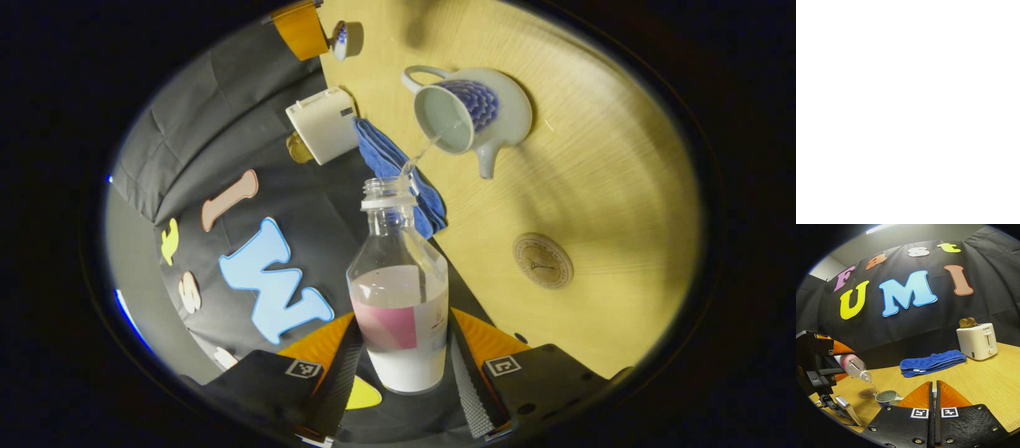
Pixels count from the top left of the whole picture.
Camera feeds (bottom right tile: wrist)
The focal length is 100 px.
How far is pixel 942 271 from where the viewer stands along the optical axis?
588mm

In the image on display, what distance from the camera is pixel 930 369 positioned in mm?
429

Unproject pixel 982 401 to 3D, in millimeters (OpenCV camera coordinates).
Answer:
(144, 161, 119)

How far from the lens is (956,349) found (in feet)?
1.899

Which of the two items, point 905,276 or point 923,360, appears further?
point 905,276

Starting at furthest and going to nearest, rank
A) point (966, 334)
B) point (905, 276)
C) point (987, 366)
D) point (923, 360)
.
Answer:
point (905, 276) → point (923, 360) → point (966, 334) → point (987, 366)

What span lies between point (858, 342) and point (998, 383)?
0.848 meters

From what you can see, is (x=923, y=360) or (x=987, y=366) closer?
(x=987, y=366)

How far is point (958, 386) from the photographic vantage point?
0.223m

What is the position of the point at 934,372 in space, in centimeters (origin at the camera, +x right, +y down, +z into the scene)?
(11.0, 18.3, 39.6)

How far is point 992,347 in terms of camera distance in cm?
29.7

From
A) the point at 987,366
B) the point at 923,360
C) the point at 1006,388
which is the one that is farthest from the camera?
the point at 923,360

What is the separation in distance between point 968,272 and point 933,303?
0.460 metres

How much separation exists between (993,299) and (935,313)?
1.521 feet

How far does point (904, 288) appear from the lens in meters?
0.647

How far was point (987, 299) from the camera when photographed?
500mm

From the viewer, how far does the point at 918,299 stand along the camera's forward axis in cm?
62.0

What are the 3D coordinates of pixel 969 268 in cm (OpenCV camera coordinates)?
(45.5, -66.3, 53.4)

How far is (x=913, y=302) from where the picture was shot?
629 millimetres

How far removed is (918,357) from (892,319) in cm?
33.1

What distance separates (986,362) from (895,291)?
0.735 metres

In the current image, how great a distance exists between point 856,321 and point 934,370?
0.699m

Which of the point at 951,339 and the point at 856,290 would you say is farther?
the point at 856,290
